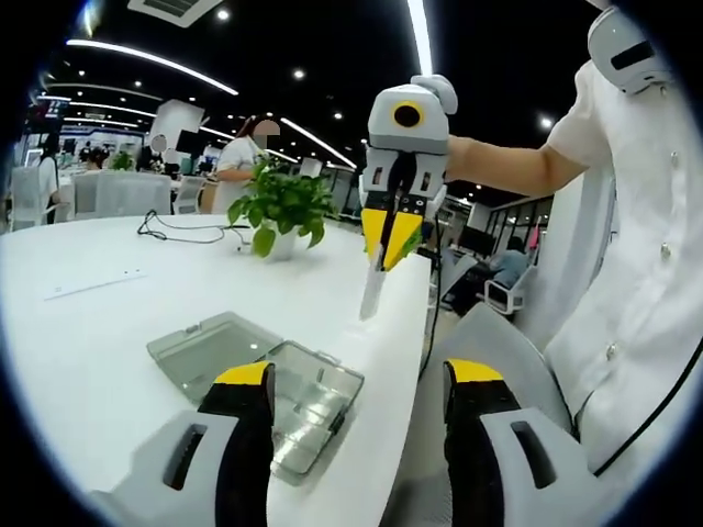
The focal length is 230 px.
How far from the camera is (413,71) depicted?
2.265 m

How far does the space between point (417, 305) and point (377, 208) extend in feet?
1.881

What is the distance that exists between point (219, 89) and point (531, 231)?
6.983m

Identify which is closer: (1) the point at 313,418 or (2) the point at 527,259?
(1) the point at 313,418

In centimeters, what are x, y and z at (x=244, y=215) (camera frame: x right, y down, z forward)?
(-33.9, -14.1, 63.3)

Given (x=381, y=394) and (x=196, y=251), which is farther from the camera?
(x=196, y=251)

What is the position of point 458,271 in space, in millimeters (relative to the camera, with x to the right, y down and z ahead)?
(629, 57, 1329)

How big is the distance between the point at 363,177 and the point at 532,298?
2463 millimetres

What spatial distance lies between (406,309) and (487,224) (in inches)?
227.95

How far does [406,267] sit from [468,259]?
1.619ft

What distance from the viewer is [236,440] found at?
0.149 feet

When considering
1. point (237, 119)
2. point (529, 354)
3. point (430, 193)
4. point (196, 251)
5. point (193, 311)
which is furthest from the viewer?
point (237, 119)

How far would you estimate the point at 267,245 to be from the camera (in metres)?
0.649

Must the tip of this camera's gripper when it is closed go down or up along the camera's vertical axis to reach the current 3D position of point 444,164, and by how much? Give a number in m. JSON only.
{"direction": "up", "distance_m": 0.152}

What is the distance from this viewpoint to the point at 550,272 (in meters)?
1.647

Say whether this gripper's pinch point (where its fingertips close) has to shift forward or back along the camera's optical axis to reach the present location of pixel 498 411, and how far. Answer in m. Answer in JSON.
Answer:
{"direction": "back", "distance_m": 0.057}

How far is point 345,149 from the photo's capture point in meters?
5.224

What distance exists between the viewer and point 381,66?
2316mm

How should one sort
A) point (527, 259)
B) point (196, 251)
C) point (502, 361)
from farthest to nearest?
1. point (527, 259)
2. point (196, 251)
3. point (502, 361)

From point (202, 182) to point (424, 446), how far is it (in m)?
3.341

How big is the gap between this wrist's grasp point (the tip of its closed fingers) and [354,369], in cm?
24.7

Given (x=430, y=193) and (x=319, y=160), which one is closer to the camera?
(x=430, y=193)

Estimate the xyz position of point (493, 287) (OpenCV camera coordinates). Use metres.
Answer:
(1.343, 0.242, 1.972)

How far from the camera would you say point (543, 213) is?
3349mm

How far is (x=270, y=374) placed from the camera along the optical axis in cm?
9.4

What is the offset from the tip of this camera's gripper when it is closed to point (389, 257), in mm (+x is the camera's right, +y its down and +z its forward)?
(20, -62, 47)

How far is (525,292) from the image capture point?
1821 mm
